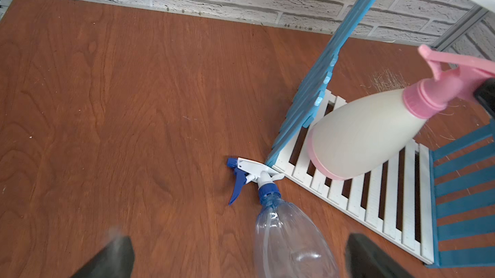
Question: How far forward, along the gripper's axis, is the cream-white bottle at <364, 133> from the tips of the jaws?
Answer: About 6.8 inches.

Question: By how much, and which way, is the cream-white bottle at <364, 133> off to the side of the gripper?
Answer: 5.8 inches right.

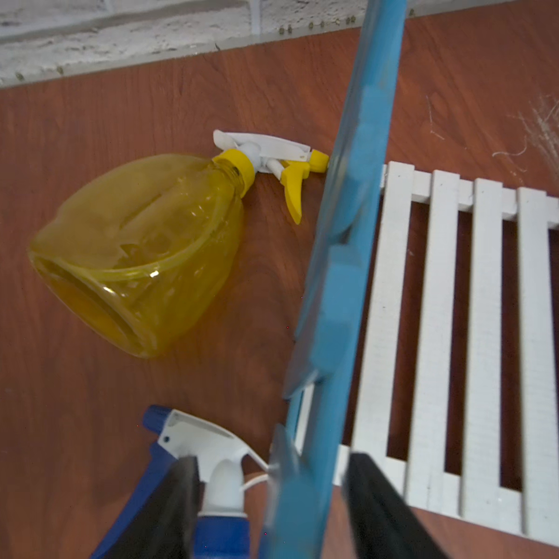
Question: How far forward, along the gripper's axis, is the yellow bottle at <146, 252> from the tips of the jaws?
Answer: About 3.4 inches.

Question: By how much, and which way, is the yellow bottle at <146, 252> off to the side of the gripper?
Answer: 2.6 inches left.

